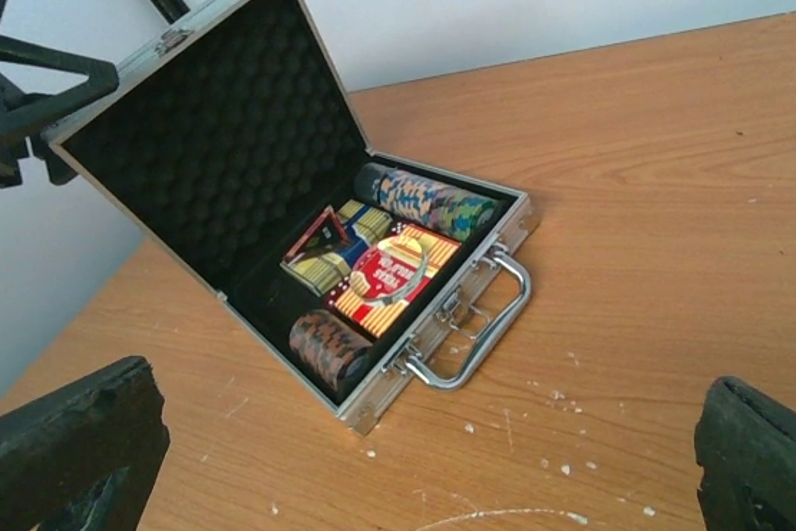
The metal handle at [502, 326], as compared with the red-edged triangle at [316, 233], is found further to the right in the image.
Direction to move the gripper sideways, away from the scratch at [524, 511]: left.
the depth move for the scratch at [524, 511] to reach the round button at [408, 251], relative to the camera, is farther
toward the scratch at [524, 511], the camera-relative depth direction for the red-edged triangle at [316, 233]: closer
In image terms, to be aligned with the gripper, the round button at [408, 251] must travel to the right.
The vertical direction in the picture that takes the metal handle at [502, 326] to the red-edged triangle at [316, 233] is up.
